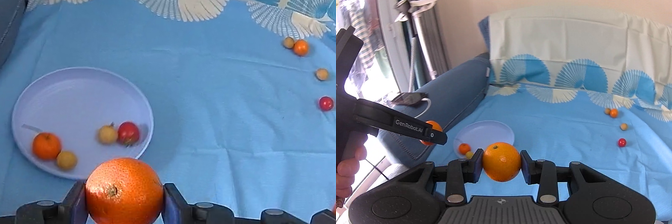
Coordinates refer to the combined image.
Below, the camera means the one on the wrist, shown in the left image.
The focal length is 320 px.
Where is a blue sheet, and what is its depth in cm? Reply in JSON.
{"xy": [222, 135], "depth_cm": 48.3}
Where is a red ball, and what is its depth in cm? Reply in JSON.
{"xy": [326, 103], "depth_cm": 53.8}
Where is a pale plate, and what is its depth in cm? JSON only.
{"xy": [58, 93], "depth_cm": 48.4}
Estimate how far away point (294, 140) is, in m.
0.489
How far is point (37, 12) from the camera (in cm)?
63.6
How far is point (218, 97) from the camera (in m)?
0.536
